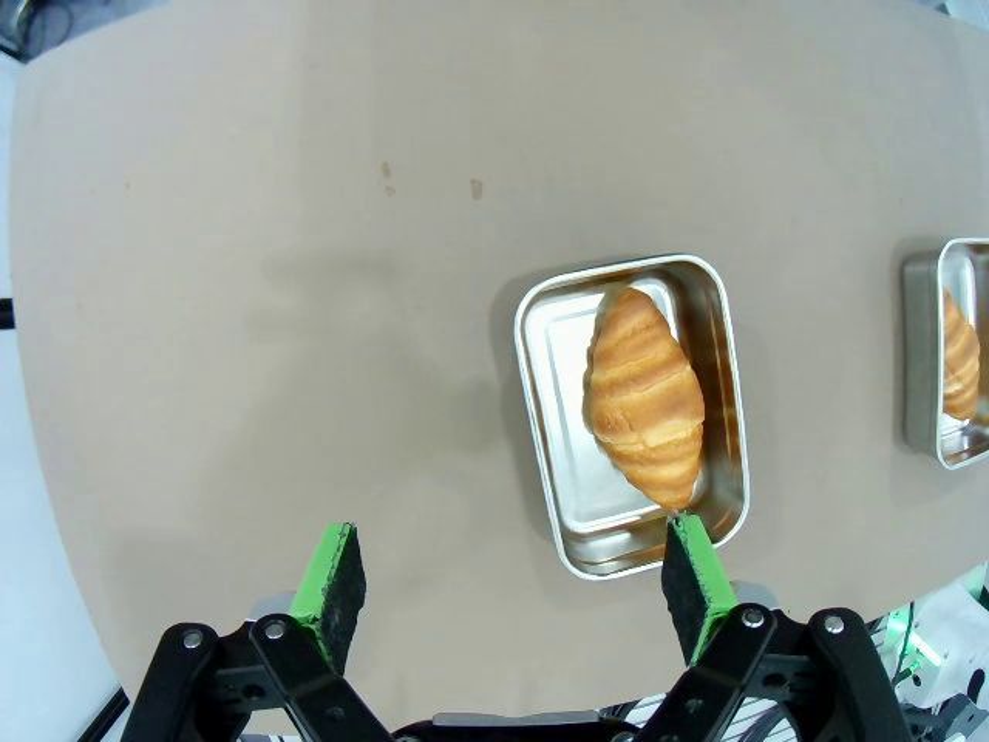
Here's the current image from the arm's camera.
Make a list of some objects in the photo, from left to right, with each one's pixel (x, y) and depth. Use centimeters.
silver metal tray: [603, 527]; 37.7 cm
golden brown croissant: [646, 411]; 32.0 cm
silver metal tray: [961, 266]; 37.1 cm
golden brown croissant: [961, 343]; 33.5 cm

